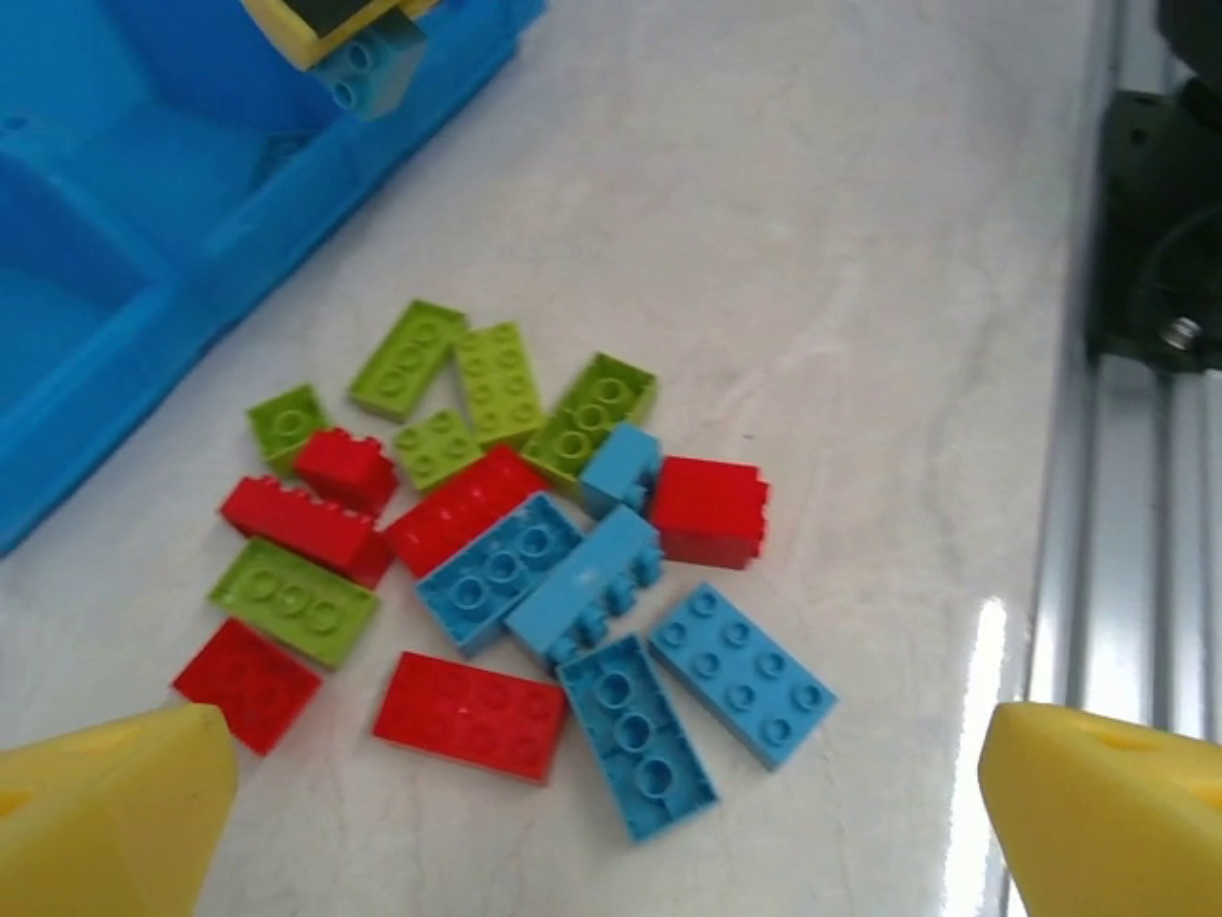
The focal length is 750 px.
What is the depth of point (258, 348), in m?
0.385
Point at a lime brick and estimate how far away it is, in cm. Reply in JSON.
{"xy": [392, 381], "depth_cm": 35.9}
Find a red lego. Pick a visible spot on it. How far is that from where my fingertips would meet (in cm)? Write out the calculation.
Where the fingertips would meet: pixel (606, 744), depth ≈ 9.3 cm
Red lego: pixel (493, 721), depth ≈ 26.2 cm
Ahead = object depth − fingertip depth = 26.2 − 9.3 = 16.9 cm
Right of the fingertips ≈ -3.8 cm
Down from the fingertips ≈ 5.6 cm
Straight-line distance = √(ahead² + right² + down²) = √(16.9² + (-3.8)² + 5.6²) = 18.2 cm
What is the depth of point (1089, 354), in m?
0.355
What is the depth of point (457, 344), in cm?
35.4
